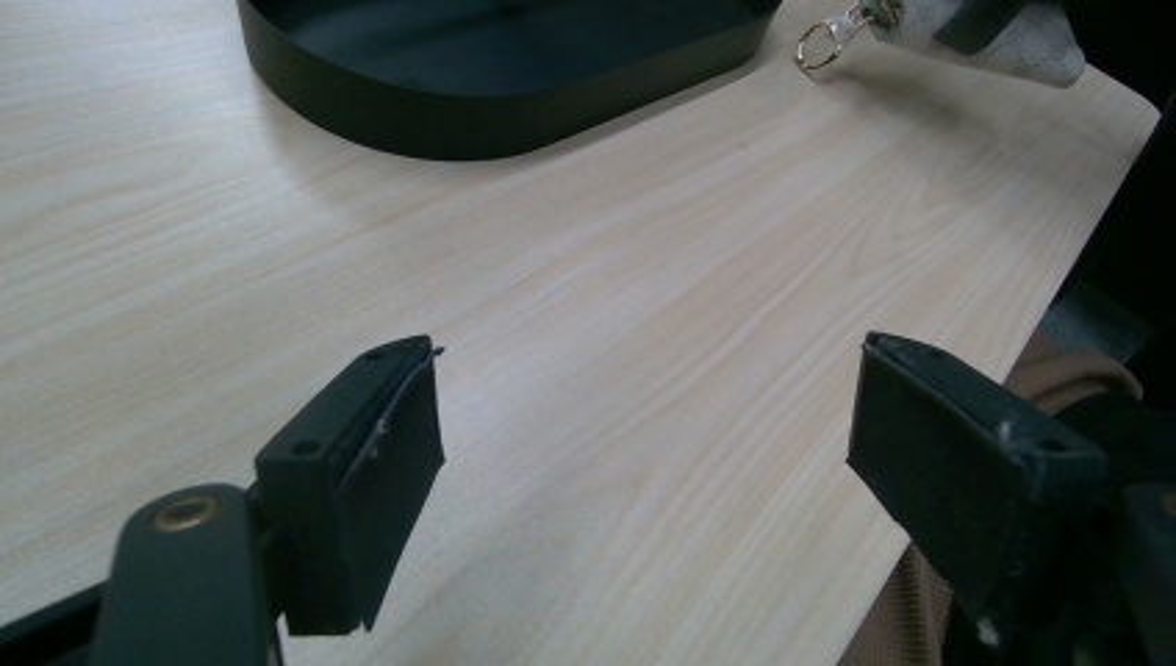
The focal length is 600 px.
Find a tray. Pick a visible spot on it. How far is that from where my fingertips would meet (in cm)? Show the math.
Where the fingertips would meet: at (639, 373), depth ≈ 11.4 cm
Tray: at (556, 54), depth ≈ 28.8 cm
Forward = object depth - fingertip depth = 28.8 - 11.4 = 17.4 cm
Right of the fingertips ≈ -2.5 cm
Down from the fingertips ≈ -14.2 cm
Distance = sqrt(forward^2 + right^2 + down^2) = sqrt(17.4^2 + (-2.5)^2 + (-14.2)^2) = 22.6 cm
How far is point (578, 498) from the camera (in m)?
0.167
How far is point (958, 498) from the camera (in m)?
0.076
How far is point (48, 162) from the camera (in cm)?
18.5
